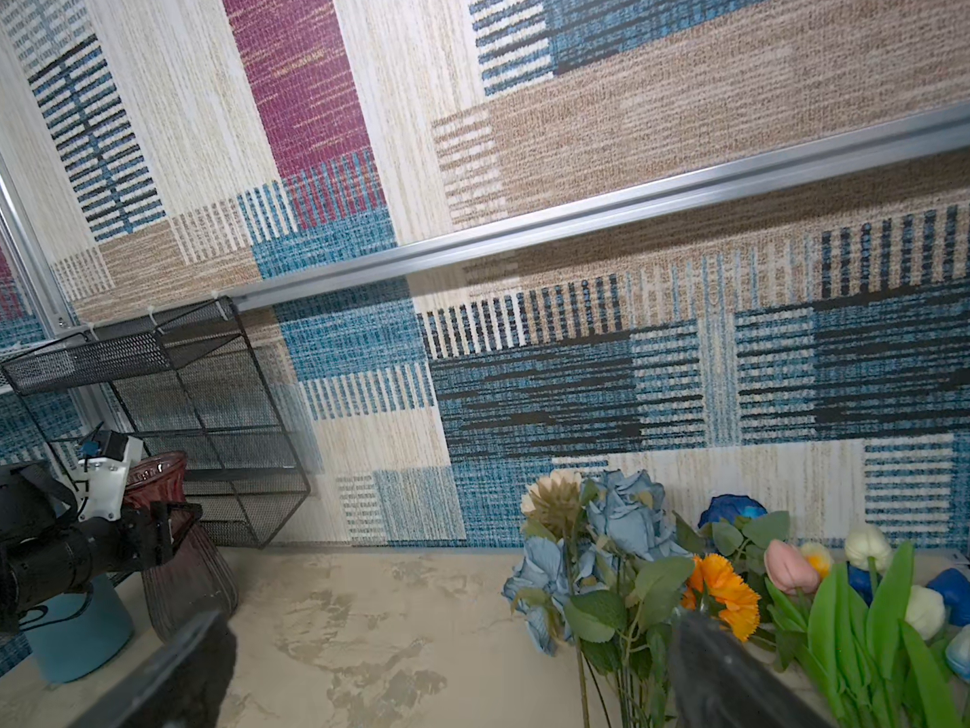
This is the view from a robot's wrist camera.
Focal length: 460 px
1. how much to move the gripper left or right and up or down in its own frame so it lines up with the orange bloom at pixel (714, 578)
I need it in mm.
228 mm to the right, 234 mm down
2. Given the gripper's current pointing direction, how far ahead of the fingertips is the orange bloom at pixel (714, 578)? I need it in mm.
227 mm
